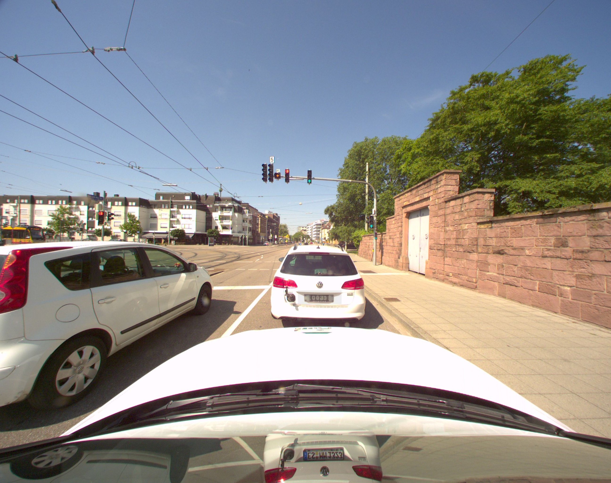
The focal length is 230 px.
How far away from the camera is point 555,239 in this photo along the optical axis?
14.3ft

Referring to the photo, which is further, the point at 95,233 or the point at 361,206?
the point at 95,233

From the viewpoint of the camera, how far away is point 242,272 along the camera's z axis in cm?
1104

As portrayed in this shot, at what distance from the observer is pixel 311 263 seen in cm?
401

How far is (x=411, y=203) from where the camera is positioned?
10.7 metres

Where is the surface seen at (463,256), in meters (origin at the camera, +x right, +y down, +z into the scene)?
(4.65, 0.50, 6.89)

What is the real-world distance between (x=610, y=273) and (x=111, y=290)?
23.0 feet

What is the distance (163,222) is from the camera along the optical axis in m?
64.6

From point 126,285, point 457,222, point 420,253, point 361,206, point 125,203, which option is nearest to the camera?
point 126,285

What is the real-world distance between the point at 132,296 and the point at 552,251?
23.3ft

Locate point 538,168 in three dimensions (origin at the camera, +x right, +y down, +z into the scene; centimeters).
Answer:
(1205, -373, 1205)

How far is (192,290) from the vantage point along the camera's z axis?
431 cm

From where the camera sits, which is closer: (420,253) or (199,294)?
(199,294)

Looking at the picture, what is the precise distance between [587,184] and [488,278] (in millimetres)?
8718

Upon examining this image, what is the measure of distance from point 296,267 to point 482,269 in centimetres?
548

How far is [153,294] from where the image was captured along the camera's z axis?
10.7ft

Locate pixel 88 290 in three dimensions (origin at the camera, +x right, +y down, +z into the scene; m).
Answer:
(-2.32, 0.52, 2.40)

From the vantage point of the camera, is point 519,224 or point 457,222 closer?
point 519,224

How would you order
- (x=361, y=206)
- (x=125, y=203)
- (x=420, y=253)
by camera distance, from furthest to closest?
1. (x=125, y=203)
2. (x=361, y=206)
3. (x=420, y=253)

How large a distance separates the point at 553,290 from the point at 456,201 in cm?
362

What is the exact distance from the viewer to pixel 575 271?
404 cm

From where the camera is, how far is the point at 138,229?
53.2 m

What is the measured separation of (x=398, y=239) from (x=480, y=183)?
5223mm
